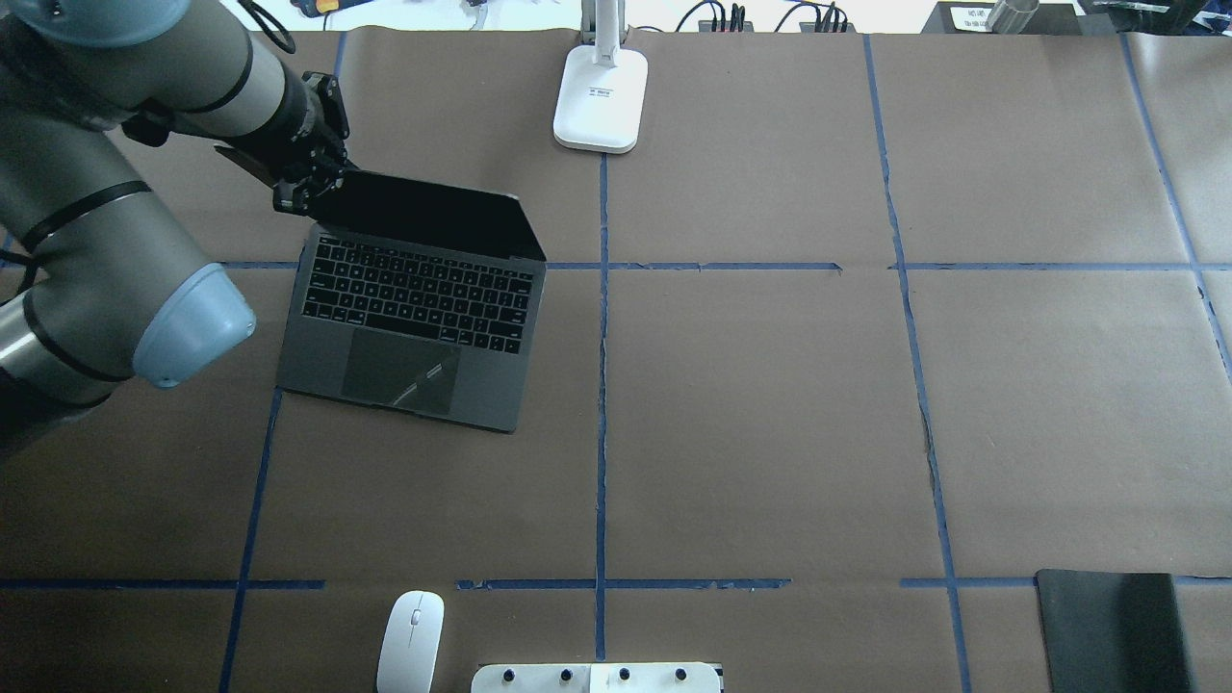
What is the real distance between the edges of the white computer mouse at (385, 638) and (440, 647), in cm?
5.8
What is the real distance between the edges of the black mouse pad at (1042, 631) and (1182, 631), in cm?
14.6
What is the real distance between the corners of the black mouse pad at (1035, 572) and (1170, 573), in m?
0.146
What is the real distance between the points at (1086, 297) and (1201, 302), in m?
0.152
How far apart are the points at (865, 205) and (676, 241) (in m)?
0.273
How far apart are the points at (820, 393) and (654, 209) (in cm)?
33.4
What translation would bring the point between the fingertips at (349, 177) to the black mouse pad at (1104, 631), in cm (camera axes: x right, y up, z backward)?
80.3, -48.3, -8.1
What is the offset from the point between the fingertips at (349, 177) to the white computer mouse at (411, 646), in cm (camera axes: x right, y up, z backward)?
4.8, -48.1, -4.2
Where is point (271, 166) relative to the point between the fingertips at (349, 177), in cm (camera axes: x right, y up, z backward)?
-0.8, -2.4, 13.3
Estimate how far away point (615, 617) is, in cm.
74.4
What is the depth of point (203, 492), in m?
0.790
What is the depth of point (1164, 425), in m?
0.826
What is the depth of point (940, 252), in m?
0.905
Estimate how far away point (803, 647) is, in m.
0.736
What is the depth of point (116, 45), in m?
0.357
